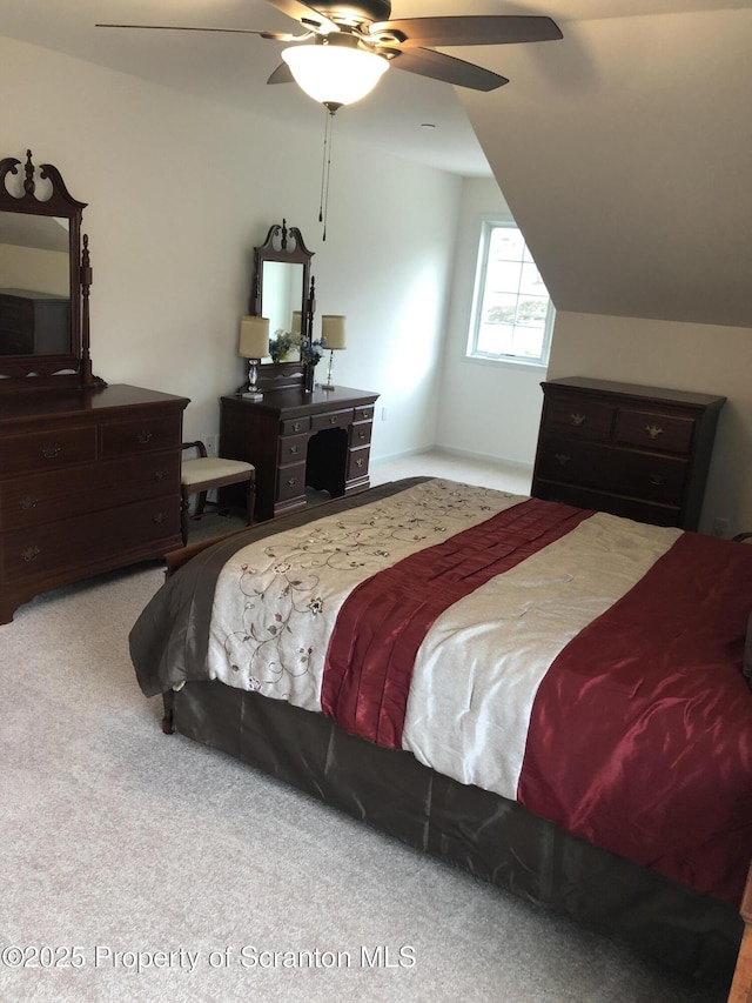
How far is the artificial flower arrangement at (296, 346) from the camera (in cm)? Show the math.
Edge pixels: (269, 346), (323, 349)
Real size ~ 35.0 cm
Size in the image = sqrt((323 - 269)**2 + (349 - 346)**2) = 54 px
Focal length ~ 810 px
Distance = focal length * real size / size in the image = 810 * 35.0 / 54 = 525.0 cm
